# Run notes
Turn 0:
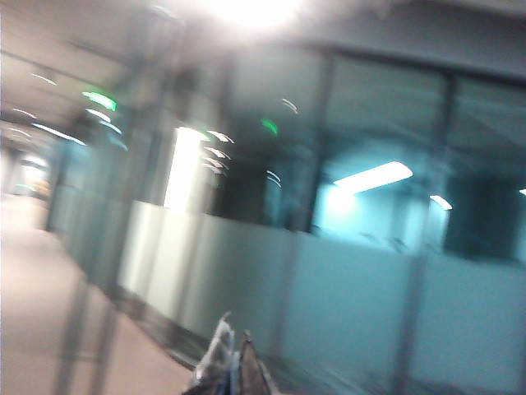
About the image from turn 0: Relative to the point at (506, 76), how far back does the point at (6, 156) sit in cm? Measured from the camera, the point at (6, 156) sits behind the point at (506, 76) by 290 centimetres.
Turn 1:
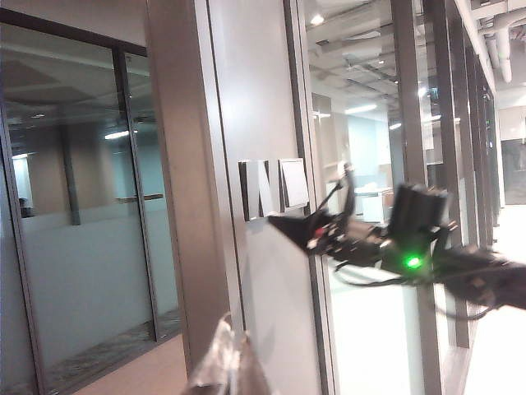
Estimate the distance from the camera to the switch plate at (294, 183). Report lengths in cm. The distance from the camera to the switch plate at (294, 183) comes out to 69 centimetres.
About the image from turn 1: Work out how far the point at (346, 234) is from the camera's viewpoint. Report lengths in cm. The point at (346, 234) sits 45 centimetres from the camera.
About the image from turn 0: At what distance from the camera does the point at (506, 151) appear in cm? Relative to the camera, the point at (506, 151) sits at a depth of 318 centimetres.
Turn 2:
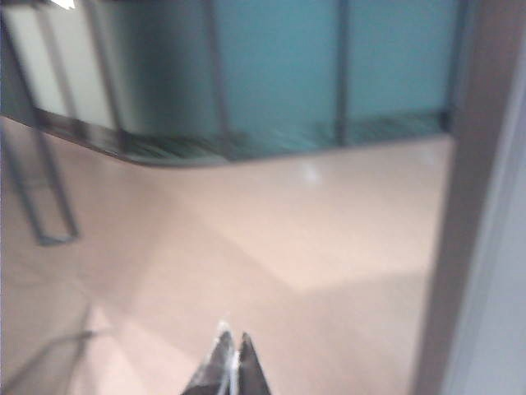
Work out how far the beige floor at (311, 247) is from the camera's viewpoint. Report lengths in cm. The camera is separated from the beige floor at (311, 247) by 197 centimetres.
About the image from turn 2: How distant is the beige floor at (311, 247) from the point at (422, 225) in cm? The distance from the point at (422, 225) to the beige floor at (311, 247) is 67 centimetres.
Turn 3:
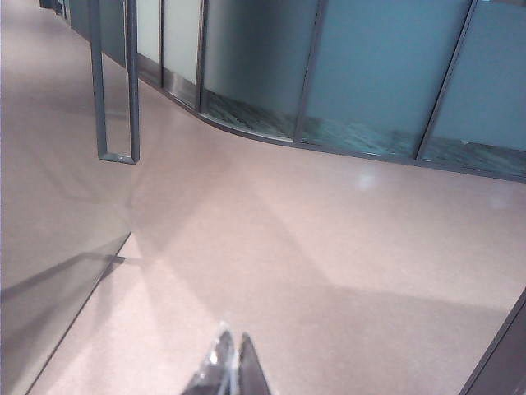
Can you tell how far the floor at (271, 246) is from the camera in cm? The floor at (271, 246) has a depth from the camera of 171 centimetres.
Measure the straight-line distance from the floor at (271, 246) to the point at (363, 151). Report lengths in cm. The segment joining the floor at (271, 246) and the point at (363, 151) has a length of 170 centimetres.
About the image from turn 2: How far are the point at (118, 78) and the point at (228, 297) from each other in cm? The straight-line distance between the point at (118, 78) and the point at (228, 297) is 196 centimetres.
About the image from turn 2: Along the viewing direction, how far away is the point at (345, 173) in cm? The photo places the point at (345, 173) at a depth of 283 centimetres.
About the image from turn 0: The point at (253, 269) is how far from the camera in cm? The distance between the lens and the point at (253, 269) is 239 centimetres.
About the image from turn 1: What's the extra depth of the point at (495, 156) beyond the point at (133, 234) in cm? Subtracting the depth of the point at (133, 234) from that of the point at (495, 156) gives 156 centimetres.
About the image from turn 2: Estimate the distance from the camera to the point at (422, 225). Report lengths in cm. The depth of the point at (422, 225) is 212 centimetres.
